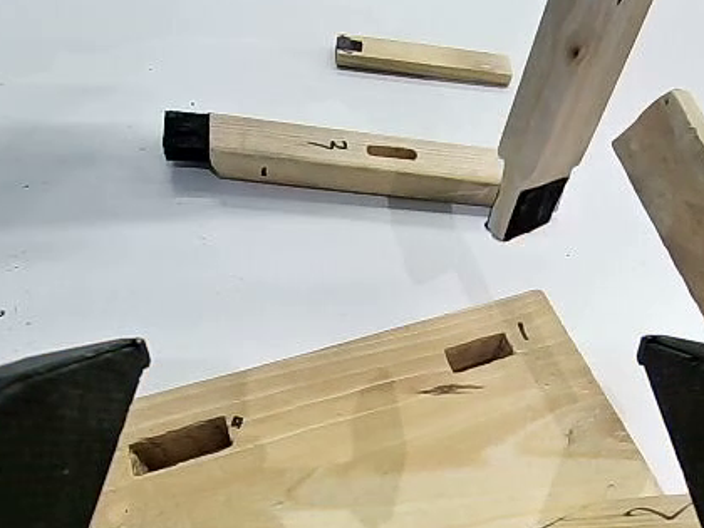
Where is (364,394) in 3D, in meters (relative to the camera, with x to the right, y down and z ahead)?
(0.006, 0.058, 0.222)

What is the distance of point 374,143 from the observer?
1.091 ft

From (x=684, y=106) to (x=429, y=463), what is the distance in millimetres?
154

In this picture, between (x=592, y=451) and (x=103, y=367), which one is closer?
(x=103, y=367)

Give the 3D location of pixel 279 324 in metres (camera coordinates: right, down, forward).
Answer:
(-0.038, 0.032, 0.270)

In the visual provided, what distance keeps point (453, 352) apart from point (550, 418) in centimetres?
5.4

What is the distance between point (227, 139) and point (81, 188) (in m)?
0.086

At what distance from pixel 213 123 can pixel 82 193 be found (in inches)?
3.32

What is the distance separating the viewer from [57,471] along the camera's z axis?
0.236 ft

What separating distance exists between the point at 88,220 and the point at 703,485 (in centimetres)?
30.3

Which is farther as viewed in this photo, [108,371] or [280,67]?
[280,67]

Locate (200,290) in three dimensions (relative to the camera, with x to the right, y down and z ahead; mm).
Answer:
(-81, 15, 277)

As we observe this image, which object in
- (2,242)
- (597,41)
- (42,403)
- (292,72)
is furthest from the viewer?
(292,72)

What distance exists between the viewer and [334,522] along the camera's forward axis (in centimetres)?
18.8

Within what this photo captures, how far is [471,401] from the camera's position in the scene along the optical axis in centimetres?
22.5

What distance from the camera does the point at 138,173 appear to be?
319mm

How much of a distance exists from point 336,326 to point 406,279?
53mm

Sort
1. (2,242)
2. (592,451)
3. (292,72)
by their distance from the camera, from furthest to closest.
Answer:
1. (292,72)
2. (2,242)
3. (592,451)

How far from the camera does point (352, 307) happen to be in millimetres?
281

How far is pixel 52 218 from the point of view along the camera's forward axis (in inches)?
11.50

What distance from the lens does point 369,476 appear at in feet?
0.655

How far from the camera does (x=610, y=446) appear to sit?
21.9 centimetres

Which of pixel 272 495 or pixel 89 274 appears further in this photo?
pixel 89 274
